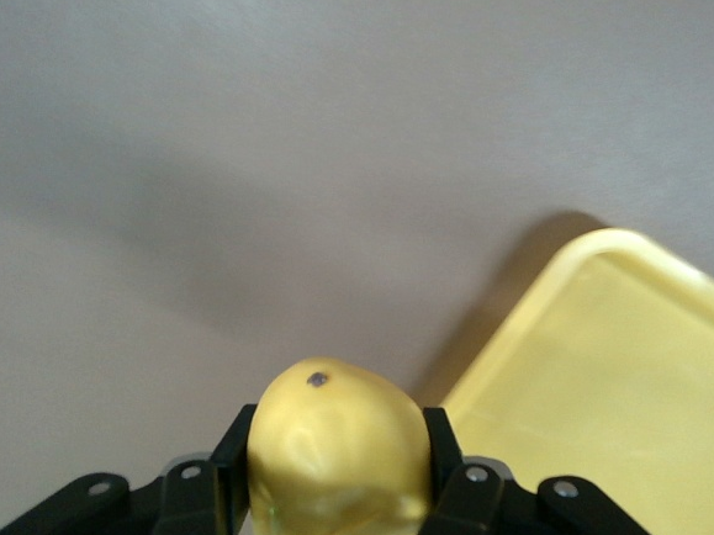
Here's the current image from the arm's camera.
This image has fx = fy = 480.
Prompt: What's the length of the vector from point (645, 375) to point (370, 287) (centimeters)? Digits only.
Response: 19.8

Prompt: Distance of point (645, 375) from the lens (centimeters)? Digits only.
Response: 31.8

Prompt: Can you tell me whether point (500, 83) or point (667, 326) is closer to the camera?
Response: point (500, 83)

Prompt: Who is nearer to the camera, point (357, 81) or point (370, 287)?
Response: point (357, 81)

Prompt: Okay, point (438, 397) versus point (192, 43): which one's closer to the camera?
Response: point (192, 43)

Prompt: Let me check the distance from point (500, 83) to point (667, 326). Give it in centimeters. Digits only.
Response: 19.3

